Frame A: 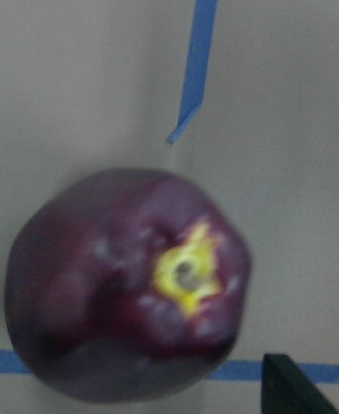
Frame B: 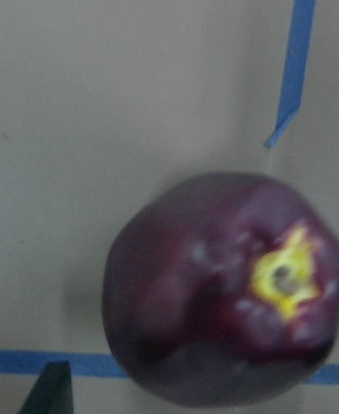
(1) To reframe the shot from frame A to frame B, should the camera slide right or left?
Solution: left
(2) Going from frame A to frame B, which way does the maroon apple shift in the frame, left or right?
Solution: right
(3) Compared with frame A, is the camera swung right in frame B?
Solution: no
